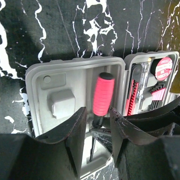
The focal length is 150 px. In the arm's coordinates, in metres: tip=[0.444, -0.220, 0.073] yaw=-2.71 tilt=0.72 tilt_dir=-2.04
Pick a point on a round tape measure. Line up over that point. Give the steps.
Round tape measure: at (163, 68)
Going straight down, the gripper lands at: (74, 91)
Error right in the image ≈ 0.159 m
Error up in the image ≈ 0.010 m
Image right, in the arm's axes = (cos(yaw), sin(yaw)) = (cos(-2.71), sin(-2.71)) = (-0.908, -0.418)
Image up, in the arm's axes = (-sin(yaw), cos(yaw)) = (0.418, -0.908)
Move = error right × image right + error up × image up = 0.159 × (-0.908, -0.418) + 0.010 × (0.418, -0.908) = (-0.140, -0.076) m
Target = tip + move = (0.444, -0.220) + (-0.140, -0.076) = (0.304, -0.296) m
Distance to move = √((-0.140)² + (-0.076)²) = 0.159 m
Lined up already (within 0.02 m)? 0.159 ≥ 0.02, so no
